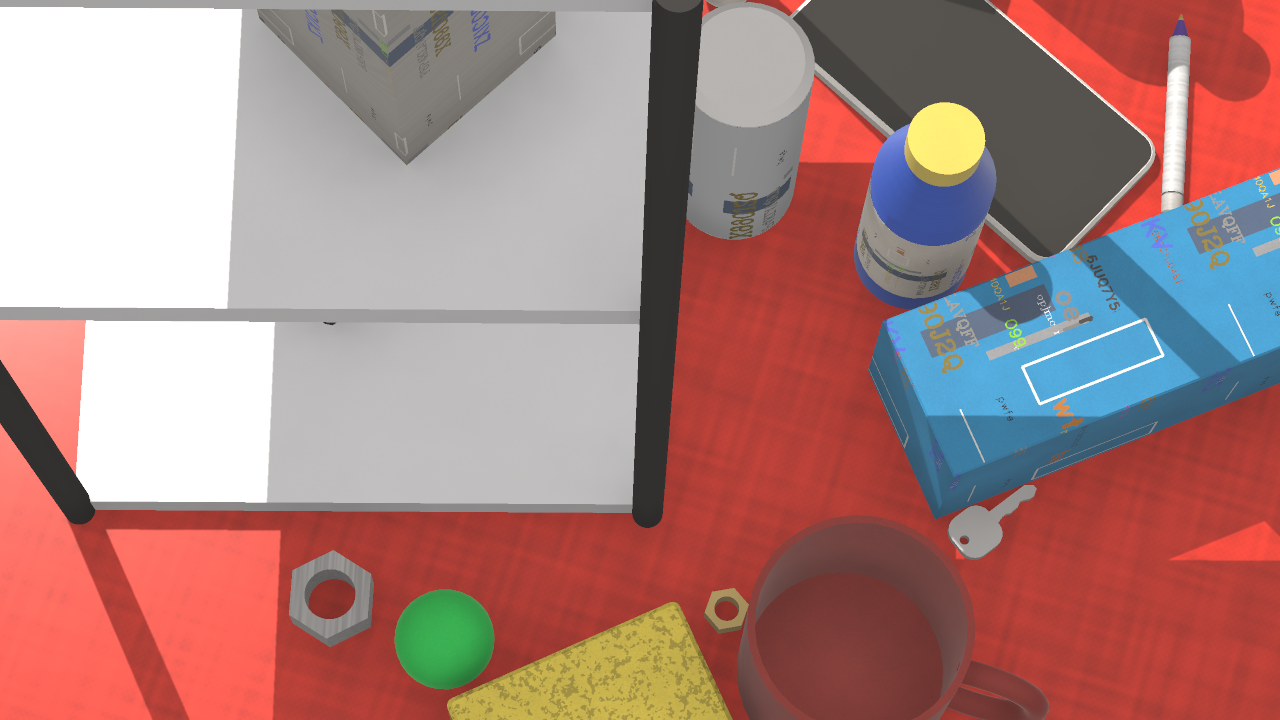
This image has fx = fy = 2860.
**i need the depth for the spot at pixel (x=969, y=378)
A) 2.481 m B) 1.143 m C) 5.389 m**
B)

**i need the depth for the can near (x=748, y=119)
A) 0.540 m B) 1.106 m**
B)

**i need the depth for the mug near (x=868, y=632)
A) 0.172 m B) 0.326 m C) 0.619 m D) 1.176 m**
D)

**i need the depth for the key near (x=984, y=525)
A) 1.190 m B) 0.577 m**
A)

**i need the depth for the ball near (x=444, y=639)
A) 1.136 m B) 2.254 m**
A)

